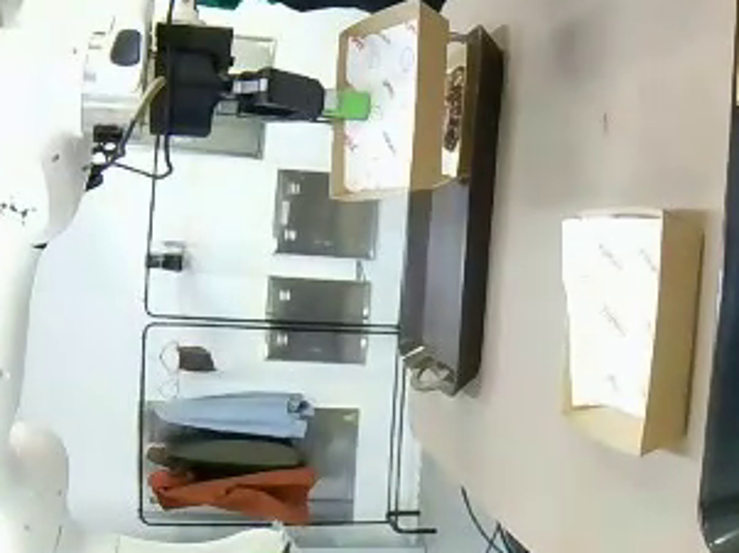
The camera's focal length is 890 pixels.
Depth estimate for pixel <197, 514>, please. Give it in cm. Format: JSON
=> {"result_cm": 394.7}
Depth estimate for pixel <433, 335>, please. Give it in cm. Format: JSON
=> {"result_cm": 106.6}
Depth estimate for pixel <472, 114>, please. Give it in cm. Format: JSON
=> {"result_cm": 86.5}
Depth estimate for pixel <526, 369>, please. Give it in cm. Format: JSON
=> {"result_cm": 74.8}
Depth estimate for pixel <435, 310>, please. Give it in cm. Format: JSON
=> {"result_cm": 105.3}
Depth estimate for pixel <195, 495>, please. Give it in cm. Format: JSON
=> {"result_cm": 380.7}
